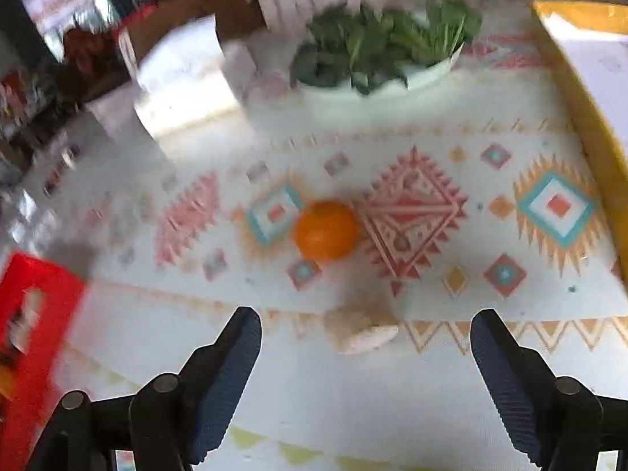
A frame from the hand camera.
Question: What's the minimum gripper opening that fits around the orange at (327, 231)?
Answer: roughly 3.7 cm

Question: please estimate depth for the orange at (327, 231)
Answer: roughly 18.5 cm

